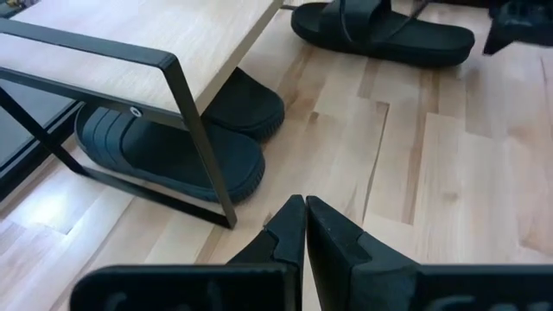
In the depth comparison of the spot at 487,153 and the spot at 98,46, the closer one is the spot at 98,46.
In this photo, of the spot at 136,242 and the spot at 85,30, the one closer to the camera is the spot at 85,30.
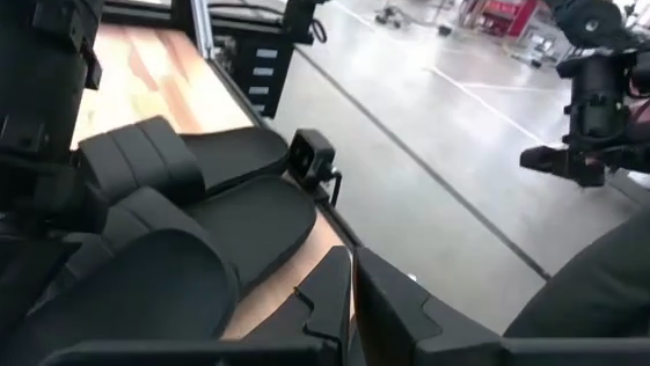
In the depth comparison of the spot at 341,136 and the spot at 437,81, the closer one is the spot at 341,136.
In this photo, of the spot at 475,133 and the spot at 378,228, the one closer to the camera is the spot at 378,228.
